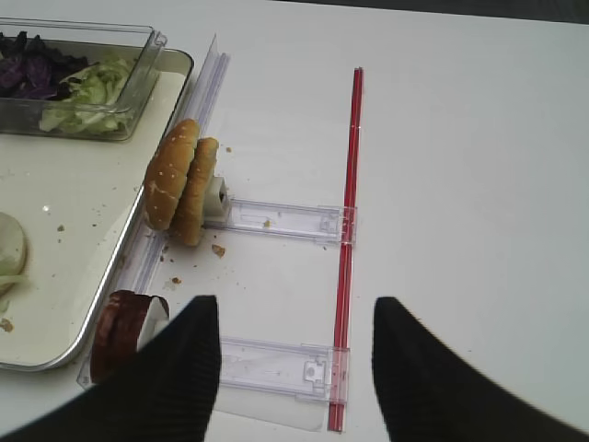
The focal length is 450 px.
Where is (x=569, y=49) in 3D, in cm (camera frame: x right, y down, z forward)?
(33.5, -19.4, 55.8)

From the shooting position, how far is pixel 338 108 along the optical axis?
489mm

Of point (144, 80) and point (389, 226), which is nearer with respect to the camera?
point (389, 226)

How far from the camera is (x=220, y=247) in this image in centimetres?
38.1

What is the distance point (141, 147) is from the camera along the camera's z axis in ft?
1.481

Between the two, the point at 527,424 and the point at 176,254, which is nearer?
the point at 527,424

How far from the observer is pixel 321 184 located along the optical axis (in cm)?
42.4

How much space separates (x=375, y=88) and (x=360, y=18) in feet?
0.447

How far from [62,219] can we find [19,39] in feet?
0.764

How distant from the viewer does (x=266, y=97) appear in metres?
0.499

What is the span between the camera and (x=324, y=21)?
582 millimetres

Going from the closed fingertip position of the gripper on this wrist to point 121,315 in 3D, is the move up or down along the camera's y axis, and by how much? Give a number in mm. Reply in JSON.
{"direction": "down", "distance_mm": 34}

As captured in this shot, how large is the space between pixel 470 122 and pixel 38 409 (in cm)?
45.8

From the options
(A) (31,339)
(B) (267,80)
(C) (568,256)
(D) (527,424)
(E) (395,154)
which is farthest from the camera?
(B) (267,80)

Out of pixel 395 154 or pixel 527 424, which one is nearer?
pixel 527 424

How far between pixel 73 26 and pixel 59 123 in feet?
0.468

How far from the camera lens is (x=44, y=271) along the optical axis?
14.48 inches

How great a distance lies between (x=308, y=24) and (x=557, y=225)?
376 mm

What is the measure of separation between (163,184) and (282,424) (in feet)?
0.611

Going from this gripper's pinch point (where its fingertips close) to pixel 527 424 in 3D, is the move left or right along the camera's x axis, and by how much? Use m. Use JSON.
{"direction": "right", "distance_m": 0.033}

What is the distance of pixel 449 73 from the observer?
0.525 m

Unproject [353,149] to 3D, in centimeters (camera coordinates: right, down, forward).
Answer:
(5.7, -5.8, 45.2)

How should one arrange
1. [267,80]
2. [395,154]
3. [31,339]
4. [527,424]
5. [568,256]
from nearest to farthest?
1. [527,424]
2. [31,339]
3. [568,256]
4. [395,154]
5. [267,80]

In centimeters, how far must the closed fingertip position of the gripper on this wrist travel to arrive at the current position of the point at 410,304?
23.0

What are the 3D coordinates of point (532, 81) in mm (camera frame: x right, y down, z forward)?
(270, -144, 520)

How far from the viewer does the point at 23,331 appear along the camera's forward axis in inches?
13.32

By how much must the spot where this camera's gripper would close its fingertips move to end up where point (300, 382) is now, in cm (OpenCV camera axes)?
(0.3, 9.1, 19.9)
